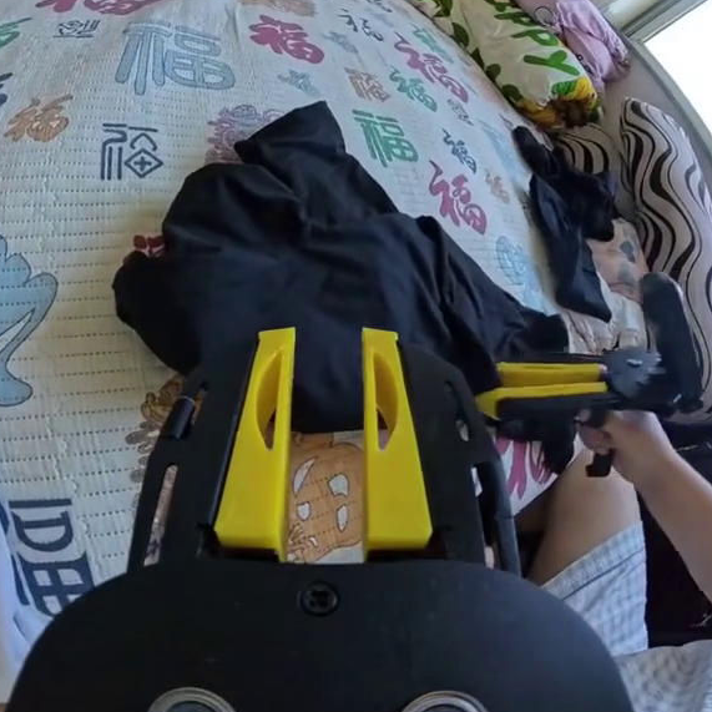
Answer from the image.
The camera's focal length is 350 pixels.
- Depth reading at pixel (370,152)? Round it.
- 44 cm
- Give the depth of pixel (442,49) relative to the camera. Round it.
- 80 cm
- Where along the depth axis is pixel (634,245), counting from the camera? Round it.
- 79 cm
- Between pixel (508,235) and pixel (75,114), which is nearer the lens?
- Pixel (75,114)
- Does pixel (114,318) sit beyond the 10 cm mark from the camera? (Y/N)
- Y
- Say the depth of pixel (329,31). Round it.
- 50 cm
